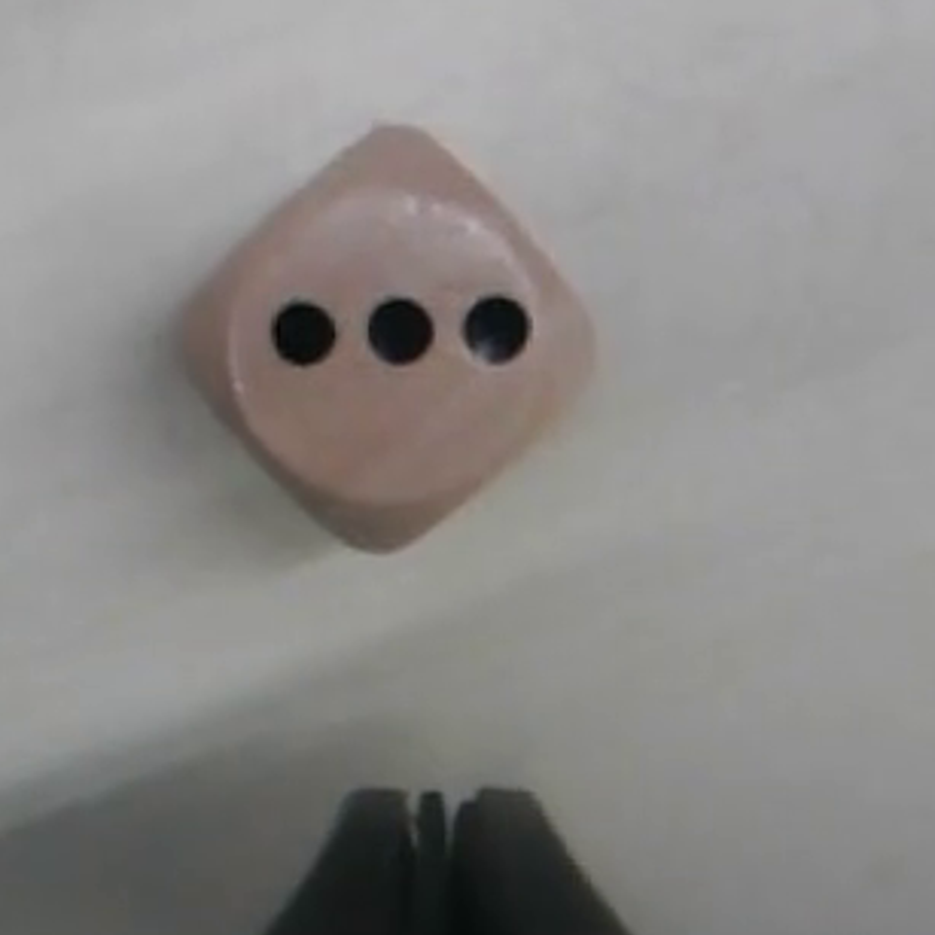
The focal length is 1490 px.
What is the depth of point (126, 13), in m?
0.146
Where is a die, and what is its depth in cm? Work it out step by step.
Pixel: (391, 336)
Opposite edges: (261, 457), (517, 222)
Size in the image = √((517 − 261)² + (457 − 222)²) = 348 px
Actual size ≈ 3.0 cm
Depth = focal length × actual size ÷ size in the image = 1490 × 3.0 ÷ 348 = 12.8 cm
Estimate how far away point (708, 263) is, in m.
0.154
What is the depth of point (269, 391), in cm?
12.7
